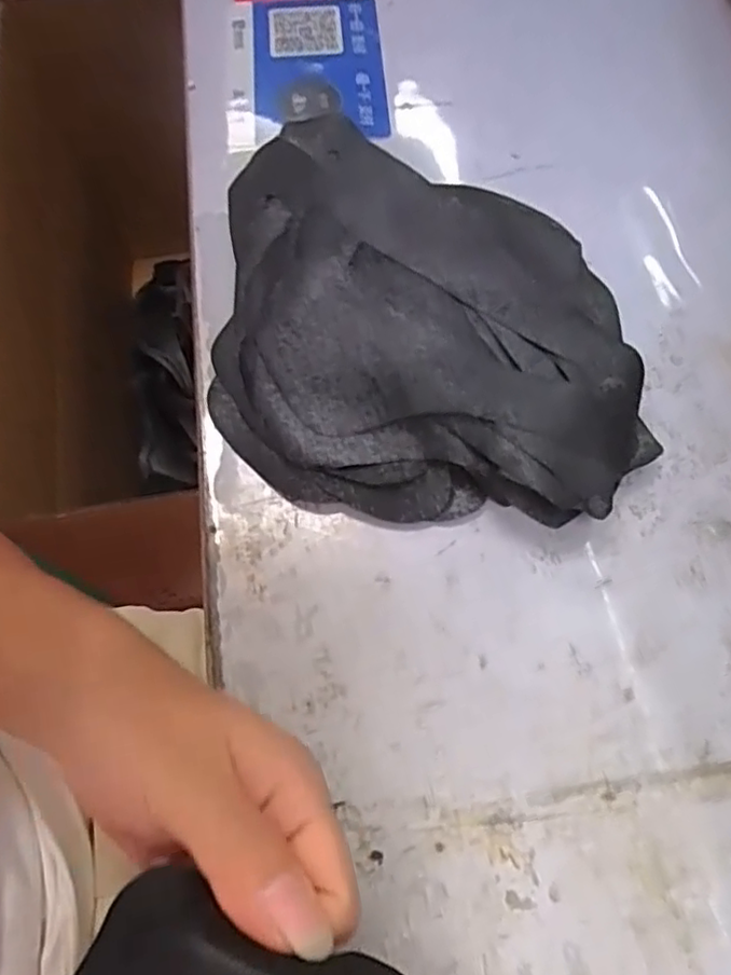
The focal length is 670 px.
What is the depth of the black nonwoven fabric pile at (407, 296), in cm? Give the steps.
Edge pixels: (210, 353), (641, 356)
True size ≈ 26.1 cm
Size in pixels = sqrt((641 - 210)^2 + (356 - 353)^2) = 431 px
Depth = focal length * true size / size in pixels = 670 * 26.1 / 431 = 40.6 cm
